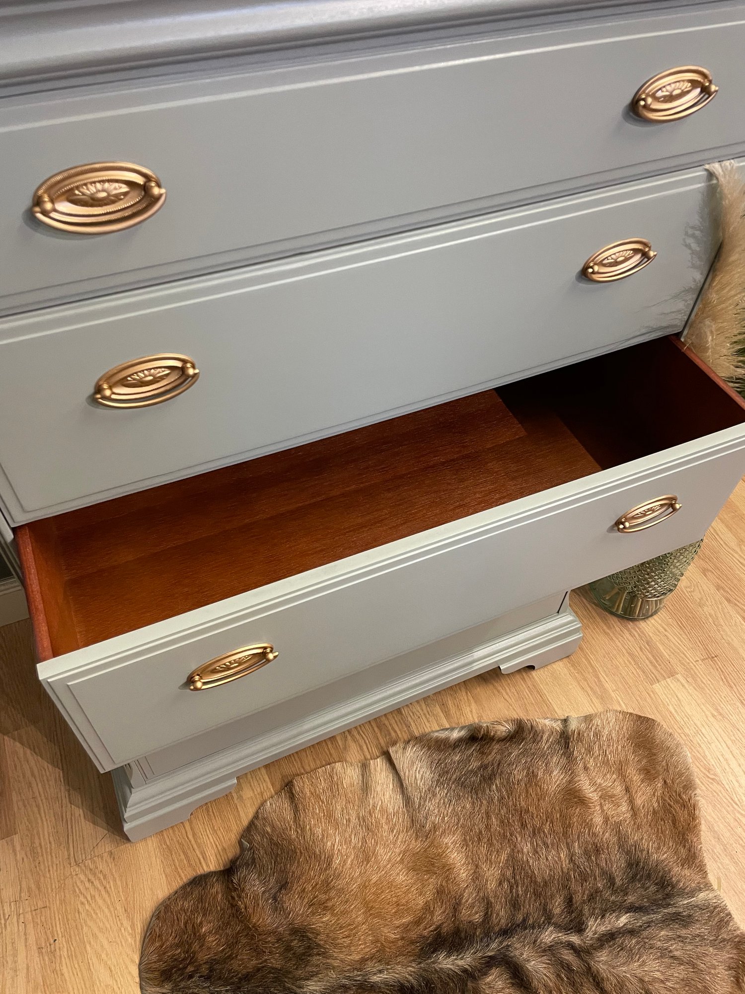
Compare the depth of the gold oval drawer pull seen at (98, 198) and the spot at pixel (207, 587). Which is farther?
the spot at pixel (207, 587)
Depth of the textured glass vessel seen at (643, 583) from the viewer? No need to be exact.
160 centimeters
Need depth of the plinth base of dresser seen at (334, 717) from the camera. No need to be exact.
148 centimeters
